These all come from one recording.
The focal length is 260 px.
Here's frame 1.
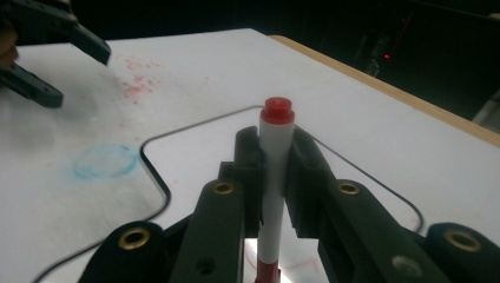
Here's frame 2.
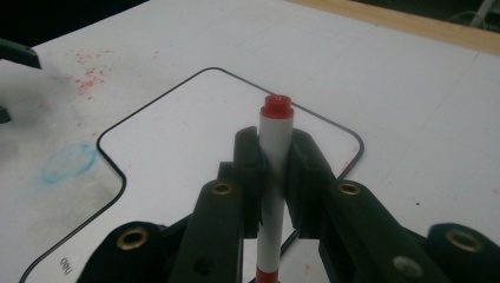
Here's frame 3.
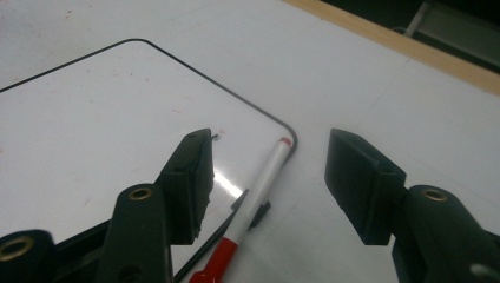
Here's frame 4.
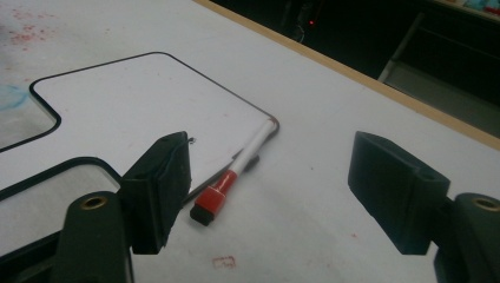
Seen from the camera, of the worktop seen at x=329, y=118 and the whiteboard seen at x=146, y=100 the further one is the worktop.
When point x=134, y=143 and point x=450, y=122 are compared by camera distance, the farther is point x=450, y=122.
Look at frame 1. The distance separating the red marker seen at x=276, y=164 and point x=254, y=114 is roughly 8.4 in.
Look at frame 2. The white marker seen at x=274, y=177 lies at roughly 3.6 in from the camera.
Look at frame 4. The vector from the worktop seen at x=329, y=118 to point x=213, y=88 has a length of 5.7 in.
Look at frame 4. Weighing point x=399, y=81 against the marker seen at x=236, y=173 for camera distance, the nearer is the marker seen at x=236, y=173.
